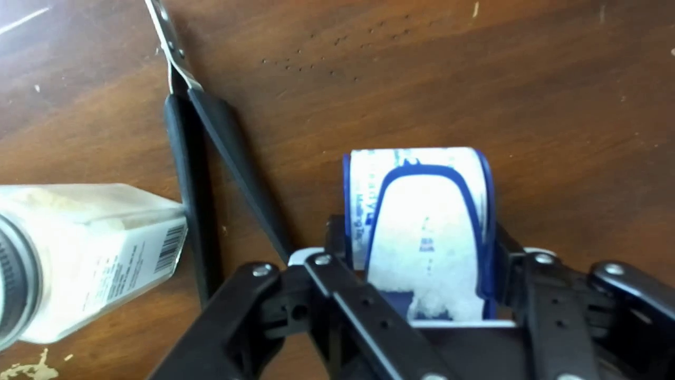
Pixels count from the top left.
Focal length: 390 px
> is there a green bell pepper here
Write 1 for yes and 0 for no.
0
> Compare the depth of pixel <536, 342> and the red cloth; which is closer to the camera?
I can't find the red cloth in this picture.
